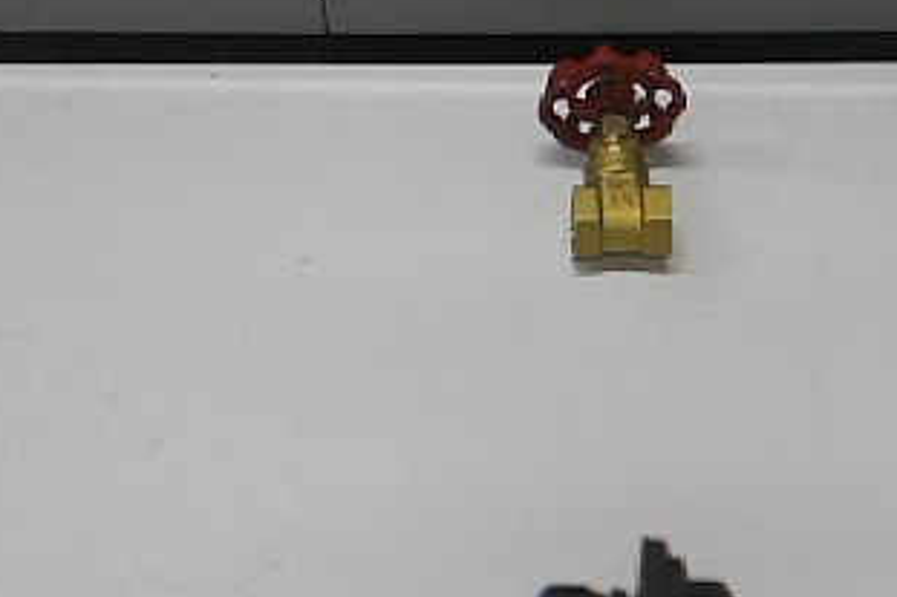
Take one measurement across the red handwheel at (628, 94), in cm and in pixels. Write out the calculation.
Real span ≈ 5.0 cm
Edge pixels: (542, 102), (682, 90)
Span in pixels = √((682 - 542)² + (102 - 90)²) = 141 px
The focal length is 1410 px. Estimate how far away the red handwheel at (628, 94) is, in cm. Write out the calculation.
Depth = focal length × real span / span in pixels = 1410 × 5.0 / 141 = 50.0 cm
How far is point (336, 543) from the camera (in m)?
0.395
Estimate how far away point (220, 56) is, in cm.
56.0
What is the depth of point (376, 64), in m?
0.565
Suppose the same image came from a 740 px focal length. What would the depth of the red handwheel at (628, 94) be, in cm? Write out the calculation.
Depth = focal length × real span / span in pixels = 740 × 5.0 / 141 = 26.2 cm
